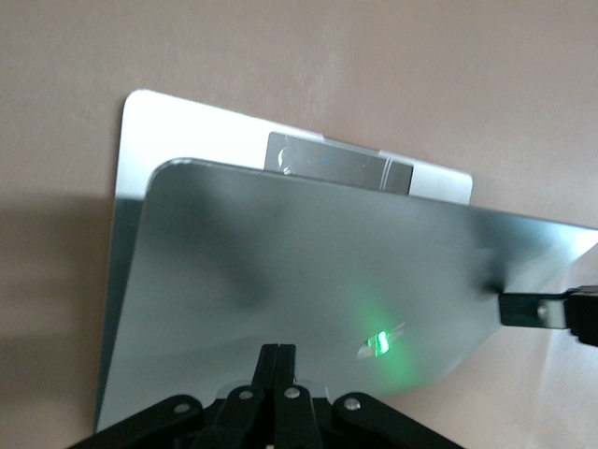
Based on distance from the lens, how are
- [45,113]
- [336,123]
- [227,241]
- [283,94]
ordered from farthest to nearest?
[336,123] > [283,94] > [45,113] > [227,241]

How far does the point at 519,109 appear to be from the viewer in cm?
38.7

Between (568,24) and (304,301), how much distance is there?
458 millimetres

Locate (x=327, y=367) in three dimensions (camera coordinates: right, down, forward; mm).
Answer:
(18, 96, 251)

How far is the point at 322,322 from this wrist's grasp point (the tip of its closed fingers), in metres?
0.05

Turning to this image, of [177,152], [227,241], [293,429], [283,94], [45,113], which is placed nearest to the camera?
[293,429]

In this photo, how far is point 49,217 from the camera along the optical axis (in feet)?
0.61

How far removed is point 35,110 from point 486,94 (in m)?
0.37

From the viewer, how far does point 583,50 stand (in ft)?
1.42

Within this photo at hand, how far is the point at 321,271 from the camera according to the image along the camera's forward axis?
17.9 cm

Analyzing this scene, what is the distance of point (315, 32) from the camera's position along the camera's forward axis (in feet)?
0.81

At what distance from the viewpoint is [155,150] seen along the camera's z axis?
205 mm

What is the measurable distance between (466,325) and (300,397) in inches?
9.85

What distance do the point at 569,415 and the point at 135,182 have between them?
2.471 ft

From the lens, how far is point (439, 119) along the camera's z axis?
325mm

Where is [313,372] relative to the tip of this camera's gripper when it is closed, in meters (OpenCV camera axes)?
(0.018, 0.037, 0.084)

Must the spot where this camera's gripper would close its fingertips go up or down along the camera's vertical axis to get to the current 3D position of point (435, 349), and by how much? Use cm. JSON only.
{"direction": "down", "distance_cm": 4.5}

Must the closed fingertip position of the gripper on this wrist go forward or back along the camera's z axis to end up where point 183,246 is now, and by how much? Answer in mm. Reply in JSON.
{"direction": "back", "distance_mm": 30}

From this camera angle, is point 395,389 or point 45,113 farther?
point 395,389

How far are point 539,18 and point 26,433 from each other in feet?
1.80

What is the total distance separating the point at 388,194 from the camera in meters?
0.16

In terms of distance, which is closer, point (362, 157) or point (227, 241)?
point (227, 241)

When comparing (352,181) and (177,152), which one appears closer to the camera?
(177,152)

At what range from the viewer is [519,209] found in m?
0.42

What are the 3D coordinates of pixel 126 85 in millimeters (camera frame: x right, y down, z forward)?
(-95, -77, 195)

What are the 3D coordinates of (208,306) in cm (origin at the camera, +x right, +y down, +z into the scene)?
(-4.1, 3.5, 16.1)

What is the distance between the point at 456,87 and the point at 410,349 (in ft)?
0.78
